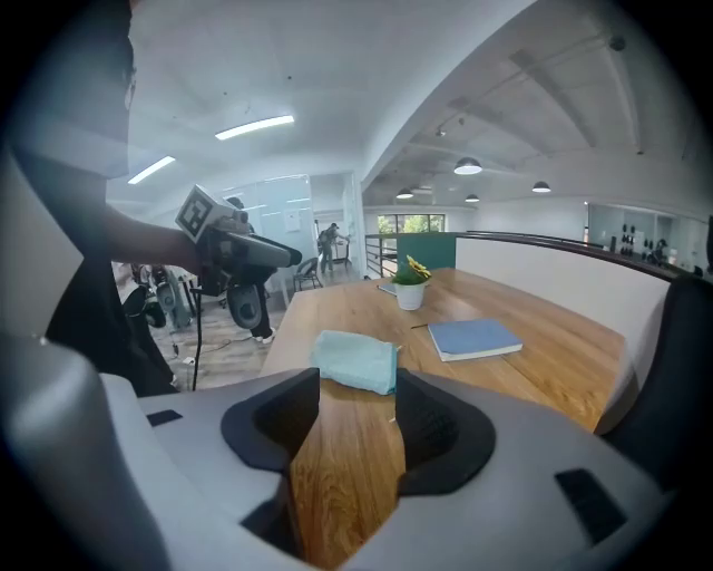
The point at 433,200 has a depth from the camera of 4.72 meters.
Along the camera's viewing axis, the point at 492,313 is 0.46 meters out.
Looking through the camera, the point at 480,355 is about 0.31 meters away.
